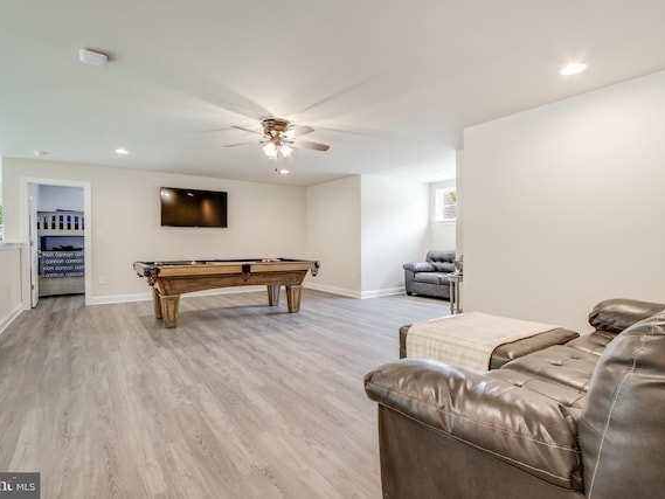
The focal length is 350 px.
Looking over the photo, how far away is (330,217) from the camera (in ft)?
24.2

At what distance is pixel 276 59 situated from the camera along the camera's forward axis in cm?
242

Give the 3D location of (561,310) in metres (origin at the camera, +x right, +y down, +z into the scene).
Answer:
(2.09, 0.55, 3.15)

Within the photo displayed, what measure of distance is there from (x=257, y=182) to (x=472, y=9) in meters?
6.01

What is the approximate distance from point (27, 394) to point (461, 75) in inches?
153

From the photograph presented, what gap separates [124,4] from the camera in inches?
72.9

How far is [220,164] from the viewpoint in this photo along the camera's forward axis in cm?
570

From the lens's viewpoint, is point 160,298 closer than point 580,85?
No

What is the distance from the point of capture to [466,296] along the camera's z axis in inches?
154

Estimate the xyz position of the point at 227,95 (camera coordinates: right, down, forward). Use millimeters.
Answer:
(-911, -1338, 2997)

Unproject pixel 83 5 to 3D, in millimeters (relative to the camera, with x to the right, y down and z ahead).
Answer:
(-1339, -1315, 1863)

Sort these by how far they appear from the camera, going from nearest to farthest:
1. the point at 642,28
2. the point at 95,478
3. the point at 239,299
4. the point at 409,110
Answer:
the point at 95,478 < the point at 642,28 < the point at 409,110 < the point at 239,299

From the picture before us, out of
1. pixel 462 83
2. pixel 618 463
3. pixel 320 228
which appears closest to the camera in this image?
pixel 618 463

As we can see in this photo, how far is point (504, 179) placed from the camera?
139 inches

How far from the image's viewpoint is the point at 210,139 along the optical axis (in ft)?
14.1

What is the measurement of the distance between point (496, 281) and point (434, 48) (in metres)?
2.39

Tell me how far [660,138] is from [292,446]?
3.38m

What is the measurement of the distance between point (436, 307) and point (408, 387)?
480 centimetres

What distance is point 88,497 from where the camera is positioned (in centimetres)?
145

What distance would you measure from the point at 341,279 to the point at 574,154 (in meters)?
4.66

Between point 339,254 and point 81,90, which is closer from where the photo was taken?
point 81,90

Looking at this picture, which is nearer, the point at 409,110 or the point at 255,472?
the point at 255,472

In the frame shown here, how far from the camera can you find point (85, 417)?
2.10 m
